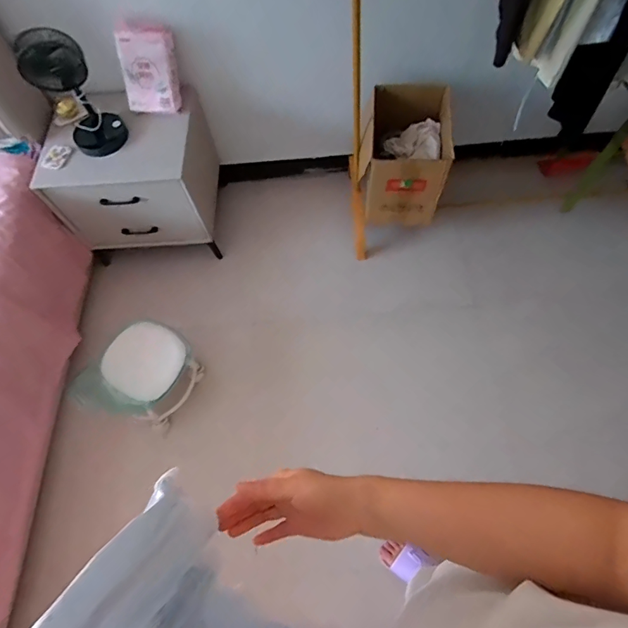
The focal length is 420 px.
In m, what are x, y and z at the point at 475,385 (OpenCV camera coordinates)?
(0.805, 0.355, 2.087)

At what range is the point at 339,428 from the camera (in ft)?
4.660

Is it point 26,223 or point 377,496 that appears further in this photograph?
point 26,223

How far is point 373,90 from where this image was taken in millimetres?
1313

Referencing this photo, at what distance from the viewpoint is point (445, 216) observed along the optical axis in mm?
1729

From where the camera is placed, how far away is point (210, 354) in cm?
142.0

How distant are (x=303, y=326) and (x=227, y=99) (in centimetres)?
88.4

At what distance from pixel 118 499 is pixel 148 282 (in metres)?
0.723

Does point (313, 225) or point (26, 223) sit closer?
point (26, 223)

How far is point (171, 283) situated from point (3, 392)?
0.629 meters

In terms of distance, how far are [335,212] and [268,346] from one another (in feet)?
2.086

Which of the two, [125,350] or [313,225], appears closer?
[125,350]

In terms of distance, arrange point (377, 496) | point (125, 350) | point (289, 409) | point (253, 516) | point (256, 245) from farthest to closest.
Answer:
point (256, 245) > point (289, 409) > point (125, 350) > point (253, 516) > point (377, 496)

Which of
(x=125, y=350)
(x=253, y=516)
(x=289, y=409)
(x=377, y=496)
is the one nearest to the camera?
(x=377, y=496)

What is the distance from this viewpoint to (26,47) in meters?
1.018

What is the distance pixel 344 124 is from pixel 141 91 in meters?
0.665

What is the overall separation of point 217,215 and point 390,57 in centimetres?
88.8

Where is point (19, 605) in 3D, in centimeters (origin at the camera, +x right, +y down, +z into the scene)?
(-75.6, 74.9, 107.7)

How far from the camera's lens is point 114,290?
58.14 inches

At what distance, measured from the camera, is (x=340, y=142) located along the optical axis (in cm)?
155.3

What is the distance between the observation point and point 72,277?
4.552 feet

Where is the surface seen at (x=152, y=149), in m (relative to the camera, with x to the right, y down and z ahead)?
(-0.498, -0.510, 1.296)

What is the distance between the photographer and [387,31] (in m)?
1.489
